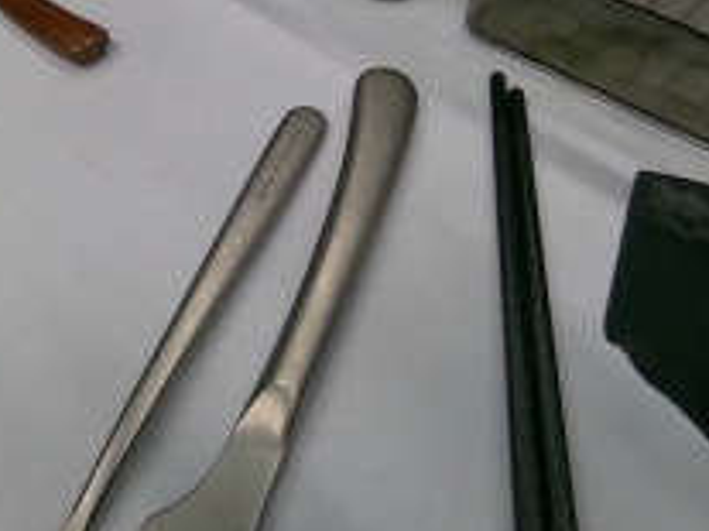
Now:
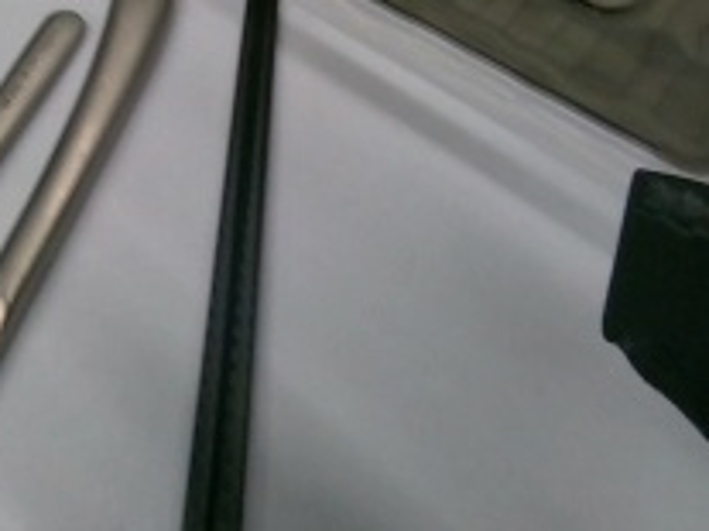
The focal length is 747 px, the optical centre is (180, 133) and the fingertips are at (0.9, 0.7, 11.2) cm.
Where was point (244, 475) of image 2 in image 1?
out of view
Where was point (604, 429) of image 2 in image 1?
out of view
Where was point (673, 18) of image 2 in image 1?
out of view
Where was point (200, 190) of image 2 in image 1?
[475, 295]
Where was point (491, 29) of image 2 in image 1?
out of view
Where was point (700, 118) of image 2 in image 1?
out of view
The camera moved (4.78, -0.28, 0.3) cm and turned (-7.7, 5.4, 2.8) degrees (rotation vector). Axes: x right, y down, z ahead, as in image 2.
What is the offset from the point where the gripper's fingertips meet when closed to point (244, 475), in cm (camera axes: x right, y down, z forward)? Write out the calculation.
In image 1: out of view, so can't triangulate
Depth by eye ≈ 14.0 cm
Right of the camera = (x - centre x) * depth / focal length = (244 - 180) * 14.0 / 747 = 1.2 cm
Down from the camera = (y - centre y) * depth / focal length = (475 - 133) * 14.0 / 747 = 6.4 cm
From the fingertips = (right, down, depth) - fingertips = (1.2, 6.4, 14.0) - (0.9, 0.7, 11.2) = (0.3, 5.7, 2.8) cm
Would closing now pinch that exact spot? no
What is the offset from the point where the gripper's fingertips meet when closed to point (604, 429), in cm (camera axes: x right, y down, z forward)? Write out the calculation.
In image 1: out of view, so can't triangulate
Depth by eye ≈ 13.9 cm
Right of the camera = (x - centre x) * depth / focal length = (604 - 180) * 13.9 / 747 = 7.9 cm
Down from the camera = (y - centre y) * depth / focal length = (429 - 133) * 13.9 / 747 = 5.5 cm
From the fingertips = (right, down, depth) - fingertips = (7.9, 5.5, 13.9) - (0.9, 0.7, 11.2) = (7.0, 4.8, 2.7) cm
Would closing now pinch that exact spot? no
